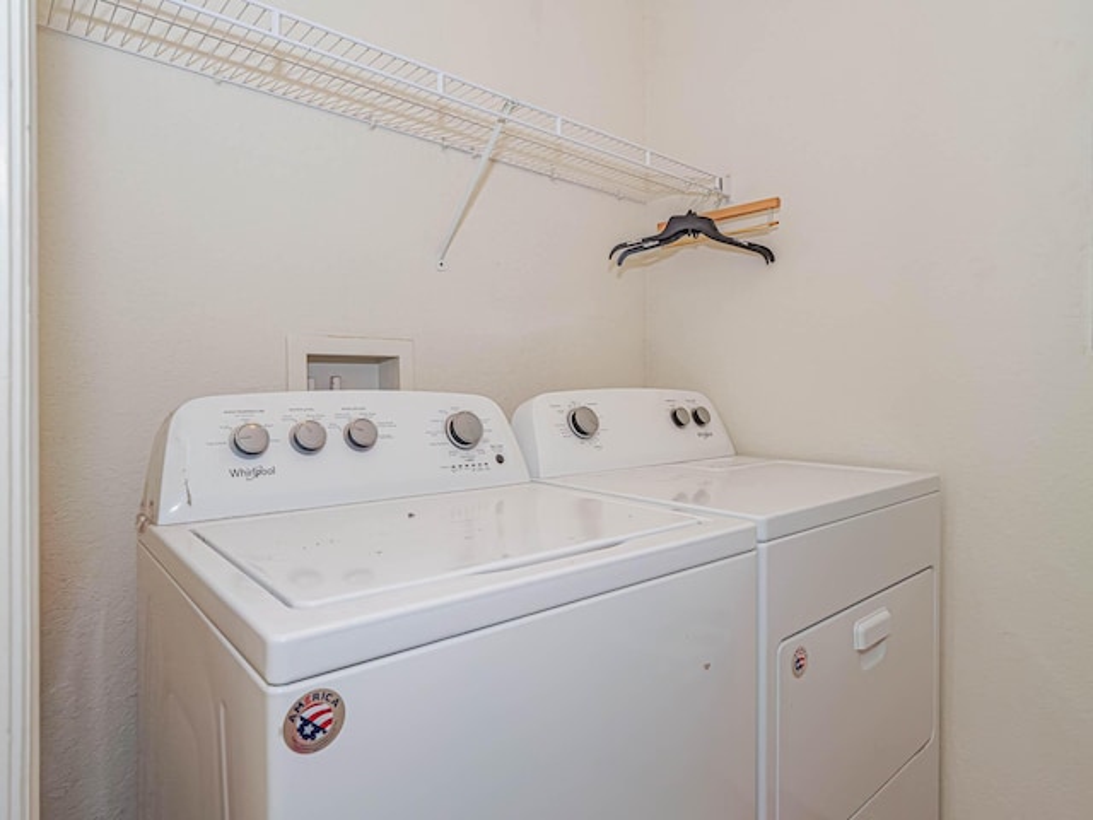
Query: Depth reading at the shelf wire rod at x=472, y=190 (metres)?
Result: 1.52 meters
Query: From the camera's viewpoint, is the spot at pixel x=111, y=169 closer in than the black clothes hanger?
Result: yes
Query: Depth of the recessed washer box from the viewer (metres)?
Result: 1.47 meters
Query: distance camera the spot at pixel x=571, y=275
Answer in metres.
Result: 1.80 meters
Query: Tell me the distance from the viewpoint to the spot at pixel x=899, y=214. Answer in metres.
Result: 1.49 meters
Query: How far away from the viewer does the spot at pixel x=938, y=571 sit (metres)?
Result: 1.42 meters
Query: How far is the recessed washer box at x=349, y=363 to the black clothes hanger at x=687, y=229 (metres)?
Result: 0.79 meters
